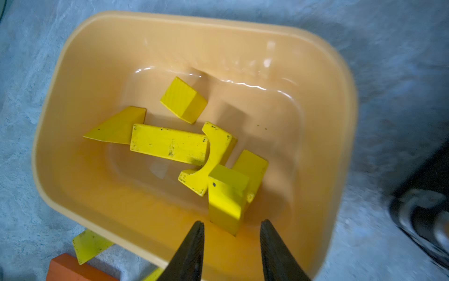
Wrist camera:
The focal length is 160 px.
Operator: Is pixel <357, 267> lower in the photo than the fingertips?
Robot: yes
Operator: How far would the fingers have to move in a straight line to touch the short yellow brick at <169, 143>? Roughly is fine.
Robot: roughly 10 cm
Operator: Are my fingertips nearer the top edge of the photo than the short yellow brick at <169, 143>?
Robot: no
